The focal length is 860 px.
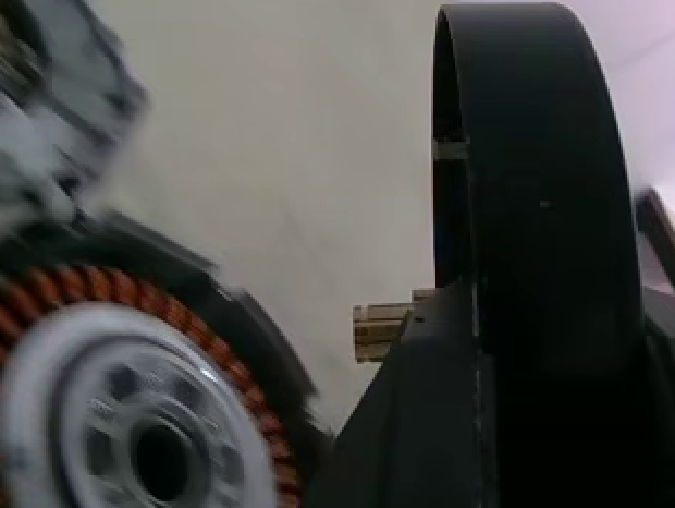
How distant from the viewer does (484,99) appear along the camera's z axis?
8.4 cm

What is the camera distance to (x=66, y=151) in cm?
15.7

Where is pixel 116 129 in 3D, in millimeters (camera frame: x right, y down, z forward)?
(-41, -24, 170)

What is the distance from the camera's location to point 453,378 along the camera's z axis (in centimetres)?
7.0

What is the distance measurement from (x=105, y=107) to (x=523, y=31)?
10.2 centimetres

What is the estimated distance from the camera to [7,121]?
0.494 ft

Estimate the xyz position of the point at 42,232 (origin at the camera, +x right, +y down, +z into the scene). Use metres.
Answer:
(-0.048, -0.004, 0.150)

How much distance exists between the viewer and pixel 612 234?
0.076 metres

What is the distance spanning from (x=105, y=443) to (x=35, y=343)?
0.019 m

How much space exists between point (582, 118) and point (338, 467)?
42 millimetres

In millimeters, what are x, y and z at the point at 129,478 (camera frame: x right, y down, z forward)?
(-31, 35, 139)

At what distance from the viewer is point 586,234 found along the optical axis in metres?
0.076

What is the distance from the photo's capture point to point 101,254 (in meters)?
0.161

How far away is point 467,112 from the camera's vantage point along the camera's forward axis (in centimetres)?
8.3

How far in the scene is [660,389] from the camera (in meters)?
0.069
